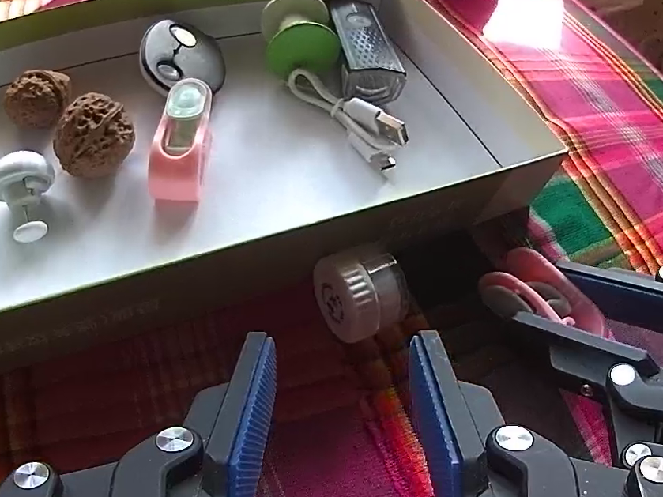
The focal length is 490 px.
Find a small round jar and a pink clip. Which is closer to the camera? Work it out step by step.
Small round jar: pixel (358, 298), depth ≈ 13.1 cm
Pink clip: pixel (522, 298), depth ≈ 15.6 cm
Comparison: 13.1 < 15.6
Closer: small round jar
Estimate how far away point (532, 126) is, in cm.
19.2
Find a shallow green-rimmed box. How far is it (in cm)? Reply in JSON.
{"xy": [214, 292], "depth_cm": 13.6}
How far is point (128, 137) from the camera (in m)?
0.16
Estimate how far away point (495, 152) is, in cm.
21.6
